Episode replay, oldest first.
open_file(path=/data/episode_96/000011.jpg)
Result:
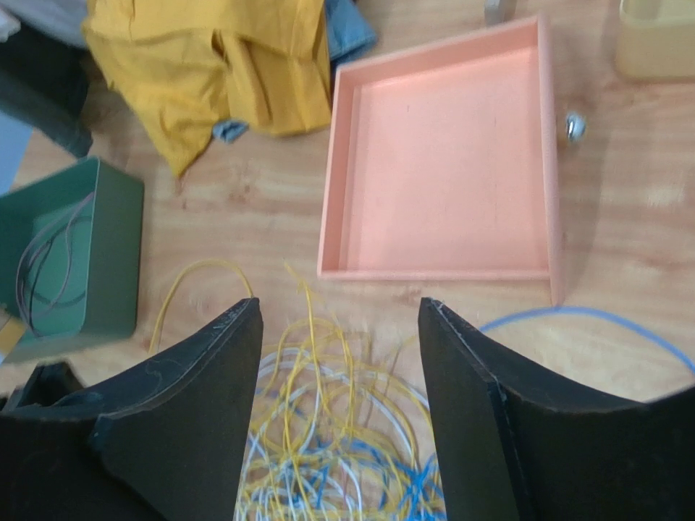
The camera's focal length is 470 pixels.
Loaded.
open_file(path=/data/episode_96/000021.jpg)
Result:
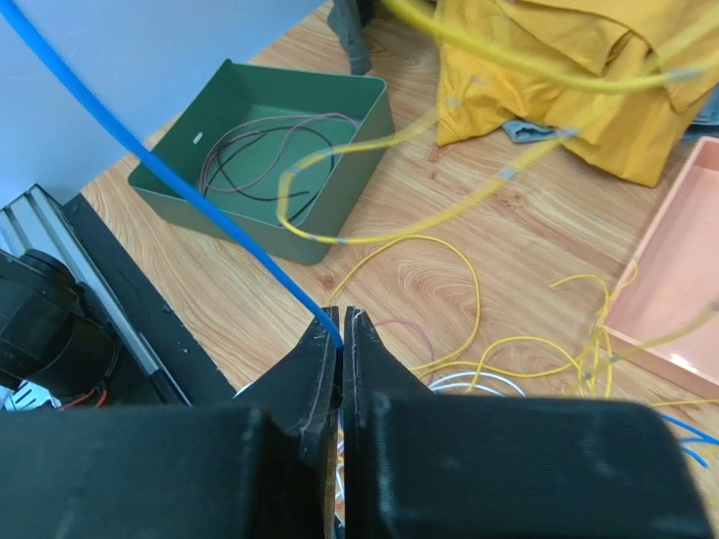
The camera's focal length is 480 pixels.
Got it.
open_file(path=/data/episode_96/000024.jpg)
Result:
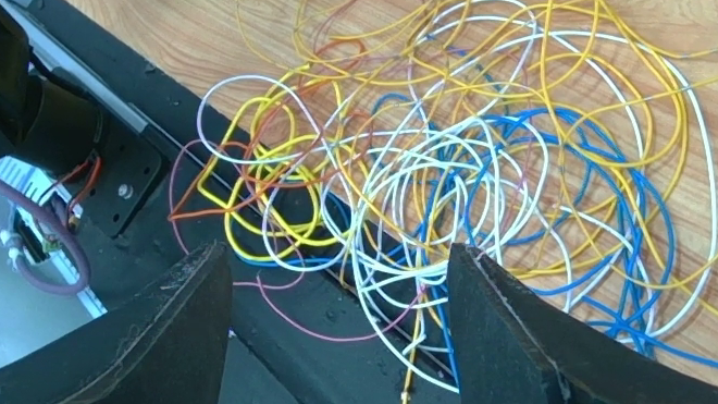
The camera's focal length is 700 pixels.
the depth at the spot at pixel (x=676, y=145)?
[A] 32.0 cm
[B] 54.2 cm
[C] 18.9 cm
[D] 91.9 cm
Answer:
A
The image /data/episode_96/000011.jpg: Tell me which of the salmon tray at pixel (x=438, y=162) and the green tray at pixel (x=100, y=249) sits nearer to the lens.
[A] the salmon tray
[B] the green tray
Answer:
A
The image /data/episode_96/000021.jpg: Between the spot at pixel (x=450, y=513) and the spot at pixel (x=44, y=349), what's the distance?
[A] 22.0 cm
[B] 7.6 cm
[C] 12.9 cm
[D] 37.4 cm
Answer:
D
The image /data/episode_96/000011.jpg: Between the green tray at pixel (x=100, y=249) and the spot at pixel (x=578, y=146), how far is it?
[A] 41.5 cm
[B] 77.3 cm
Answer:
A
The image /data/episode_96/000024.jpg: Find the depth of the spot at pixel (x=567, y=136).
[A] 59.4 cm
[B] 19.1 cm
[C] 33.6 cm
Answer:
C
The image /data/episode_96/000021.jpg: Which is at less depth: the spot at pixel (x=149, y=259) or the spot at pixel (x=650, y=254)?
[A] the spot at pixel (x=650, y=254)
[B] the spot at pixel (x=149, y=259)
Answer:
A
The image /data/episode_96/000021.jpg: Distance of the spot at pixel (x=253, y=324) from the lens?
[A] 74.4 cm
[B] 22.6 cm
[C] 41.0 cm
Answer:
C
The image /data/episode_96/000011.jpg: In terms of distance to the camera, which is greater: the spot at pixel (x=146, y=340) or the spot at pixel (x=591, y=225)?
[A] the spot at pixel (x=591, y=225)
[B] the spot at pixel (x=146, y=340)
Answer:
B
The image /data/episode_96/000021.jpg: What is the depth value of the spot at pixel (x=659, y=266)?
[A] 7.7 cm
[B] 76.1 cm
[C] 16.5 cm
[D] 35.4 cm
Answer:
D
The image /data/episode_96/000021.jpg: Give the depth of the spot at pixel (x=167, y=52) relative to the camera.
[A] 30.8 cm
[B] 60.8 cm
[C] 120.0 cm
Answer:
B
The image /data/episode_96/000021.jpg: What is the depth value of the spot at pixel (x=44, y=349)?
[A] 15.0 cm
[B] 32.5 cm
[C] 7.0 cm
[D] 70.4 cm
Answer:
B
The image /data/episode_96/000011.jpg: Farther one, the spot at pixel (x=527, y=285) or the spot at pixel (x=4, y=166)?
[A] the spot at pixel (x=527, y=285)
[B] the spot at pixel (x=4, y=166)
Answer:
B
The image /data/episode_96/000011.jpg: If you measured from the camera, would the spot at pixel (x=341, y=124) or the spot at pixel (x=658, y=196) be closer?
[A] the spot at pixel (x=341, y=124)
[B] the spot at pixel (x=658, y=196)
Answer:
B
